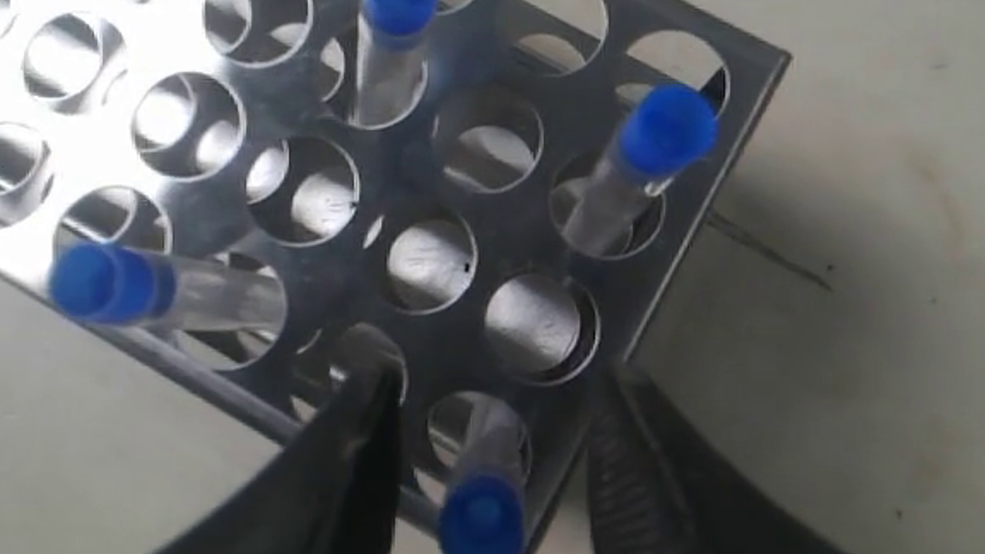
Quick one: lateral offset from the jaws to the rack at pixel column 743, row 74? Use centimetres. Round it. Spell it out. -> right: five centimetres
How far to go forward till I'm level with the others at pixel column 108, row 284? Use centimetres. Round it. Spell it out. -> one centimetre
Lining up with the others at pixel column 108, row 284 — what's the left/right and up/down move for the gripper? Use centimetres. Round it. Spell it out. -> left: six centimetres, up: two centimetres
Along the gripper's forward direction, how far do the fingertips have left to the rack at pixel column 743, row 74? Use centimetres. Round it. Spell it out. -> six centimetres
